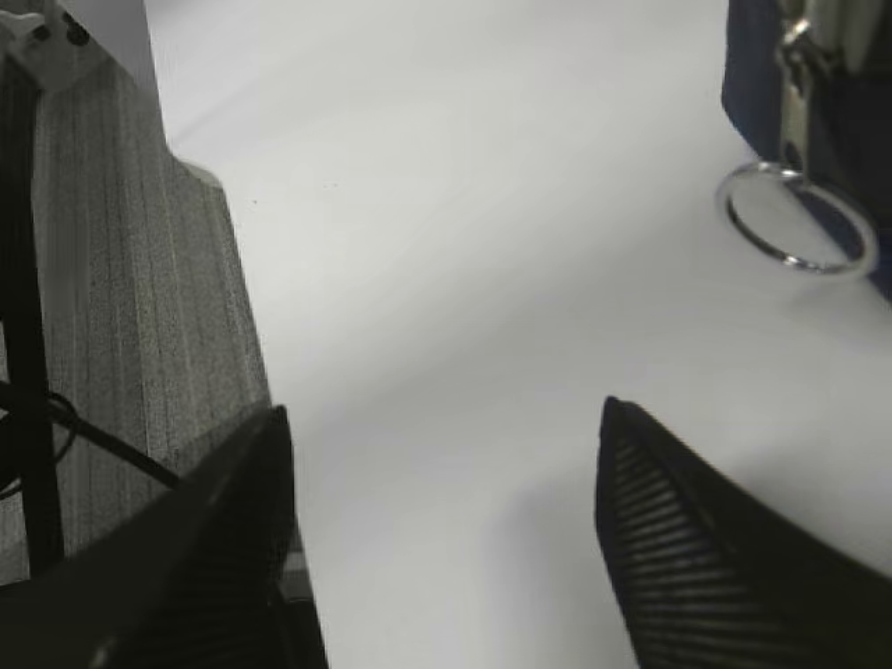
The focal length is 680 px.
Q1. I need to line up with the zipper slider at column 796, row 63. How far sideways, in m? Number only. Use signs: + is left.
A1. -0.059

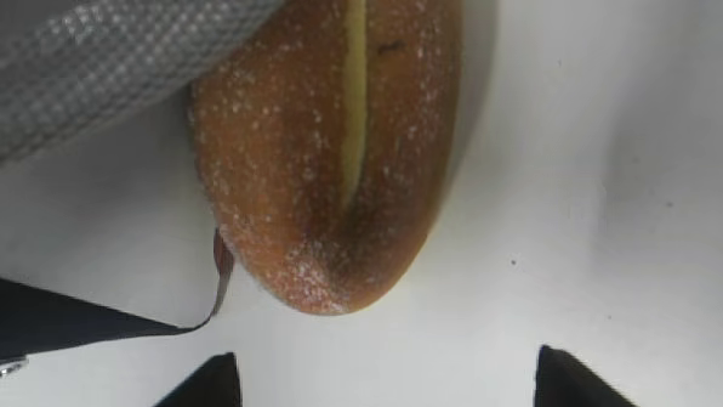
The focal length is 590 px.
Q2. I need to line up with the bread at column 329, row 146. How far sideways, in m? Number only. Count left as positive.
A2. +0.012

